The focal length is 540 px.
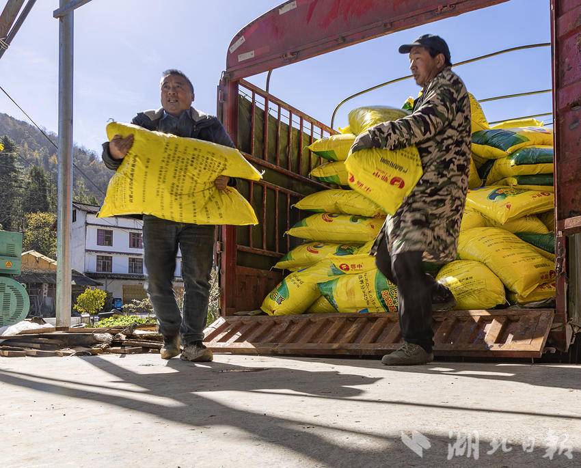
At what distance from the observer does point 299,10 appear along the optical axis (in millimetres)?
4160

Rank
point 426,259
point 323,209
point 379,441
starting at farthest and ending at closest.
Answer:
1. point 323,209
2. point 426,259
3. point 379,441

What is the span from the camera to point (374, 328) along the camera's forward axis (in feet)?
10.8

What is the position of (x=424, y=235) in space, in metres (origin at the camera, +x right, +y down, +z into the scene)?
(0.65, 0.01, 2.60)

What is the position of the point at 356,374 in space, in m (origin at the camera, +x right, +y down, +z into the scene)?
(0.27, 0.57, 2.18)

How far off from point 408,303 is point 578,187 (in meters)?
1.08

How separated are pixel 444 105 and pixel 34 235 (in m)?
43.7

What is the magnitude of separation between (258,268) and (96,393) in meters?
2.79

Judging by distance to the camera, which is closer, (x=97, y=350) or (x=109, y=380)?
(x=109, y=380)

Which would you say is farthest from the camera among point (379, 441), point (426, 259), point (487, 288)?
point (487, 288)

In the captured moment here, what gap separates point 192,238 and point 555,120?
6.71 feet

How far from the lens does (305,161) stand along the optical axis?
5199mm

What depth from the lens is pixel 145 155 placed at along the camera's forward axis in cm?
267

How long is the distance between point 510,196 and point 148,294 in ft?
7.55

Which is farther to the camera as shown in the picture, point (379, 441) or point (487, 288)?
point (487, 288)

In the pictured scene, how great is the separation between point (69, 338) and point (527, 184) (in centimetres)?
340

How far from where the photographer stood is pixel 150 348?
3727 mm

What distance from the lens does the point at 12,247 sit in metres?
7.12

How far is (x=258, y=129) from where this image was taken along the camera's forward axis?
4.65 metres

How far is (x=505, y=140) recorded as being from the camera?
3.68 meters

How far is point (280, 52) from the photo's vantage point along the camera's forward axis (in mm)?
4223

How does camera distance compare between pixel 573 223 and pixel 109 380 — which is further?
pixel 573 223

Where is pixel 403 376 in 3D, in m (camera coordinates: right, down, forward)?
(0.43, 0.55, 2.06)
